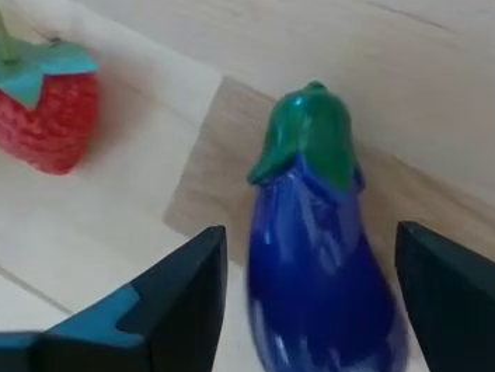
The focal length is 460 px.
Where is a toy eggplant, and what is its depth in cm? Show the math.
Pixel: (326, 320)
Edges: (246, 271), (366, 239)
Size in pixels = √((366 − 246)² + (271 − 239)²) = 124 px
Actual size ≈ 2.9 cm
Distance = focal length × actual size ÷ size in pixels = 460 × 2.9 ÷ 124 = 10.8 cm
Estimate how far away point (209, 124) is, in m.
0.123
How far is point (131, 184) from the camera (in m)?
0.131
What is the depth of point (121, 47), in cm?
12.5
